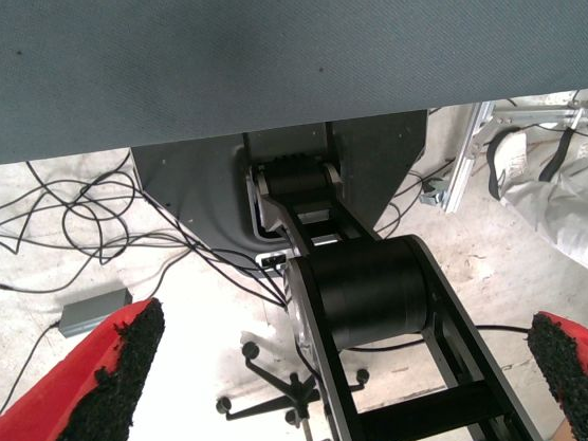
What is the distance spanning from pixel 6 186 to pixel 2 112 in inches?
44.27

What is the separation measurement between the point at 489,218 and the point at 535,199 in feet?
1.178

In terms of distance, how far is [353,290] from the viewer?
464mm

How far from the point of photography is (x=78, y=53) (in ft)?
0.479

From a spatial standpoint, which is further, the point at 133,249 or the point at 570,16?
the point at 133,249

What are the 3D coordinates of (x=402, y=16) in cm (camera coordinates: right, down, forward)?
(4.4, -8.2, 16.3)

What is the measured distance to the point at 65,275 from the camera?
1.277 metres

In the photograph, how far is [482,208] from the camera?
1506 mm

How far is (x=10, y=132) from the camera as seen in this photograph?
0.156 metres

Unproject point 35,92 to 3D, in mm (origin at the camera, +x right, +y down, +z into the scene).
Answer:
(-93, -46, 150)

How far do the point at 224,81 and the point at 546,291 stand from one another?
2208 mm

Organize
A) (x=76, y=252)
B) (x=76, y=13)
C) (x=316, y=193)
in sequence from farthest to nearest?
(x=76, y=252) > (x=316, y=193) > (x=76, y=13)

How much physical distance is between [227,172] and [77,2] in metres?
0.715

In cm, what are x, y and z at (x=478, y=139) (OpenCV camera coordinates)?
(55.7, -24.6, 121.7)

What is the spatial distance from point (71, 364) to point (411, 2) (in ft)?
0.545

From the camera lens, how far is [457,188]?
4.071ft

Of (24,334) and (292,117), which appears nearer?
(292,117)

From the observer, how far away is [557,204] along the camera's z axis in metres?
1.137

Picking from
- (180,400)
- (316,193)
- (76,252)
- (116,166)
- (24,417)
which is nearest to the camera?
(24,417)

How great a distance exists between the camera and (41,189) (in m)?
1.102

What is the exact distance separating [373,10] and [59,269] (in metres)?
1.344

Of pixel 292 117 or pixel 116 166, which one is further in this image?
pixel 116 166

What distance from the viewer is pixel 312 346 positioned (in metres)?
0.428
